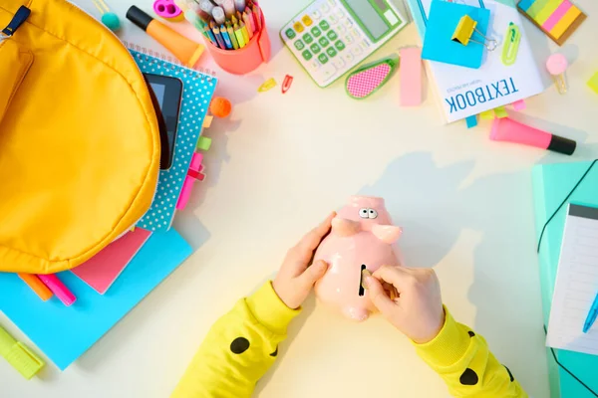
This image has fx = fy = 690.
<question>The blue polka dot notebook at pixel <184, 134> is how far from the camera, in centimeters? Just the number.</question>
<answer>90.8</answer>
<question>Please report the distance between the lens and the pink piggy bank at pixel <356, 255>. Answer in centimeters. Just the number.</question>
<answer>78.3</answer>
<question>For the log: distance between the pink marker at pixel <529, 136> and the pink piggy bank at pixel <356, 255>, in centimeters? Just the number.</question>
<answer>30.9</answer>
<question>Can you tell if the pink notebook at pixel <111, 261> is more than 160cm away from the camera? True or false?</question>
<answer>False</answer>
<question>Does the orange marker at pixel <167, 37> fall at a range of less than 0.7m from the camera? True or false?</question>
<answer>False</answer>
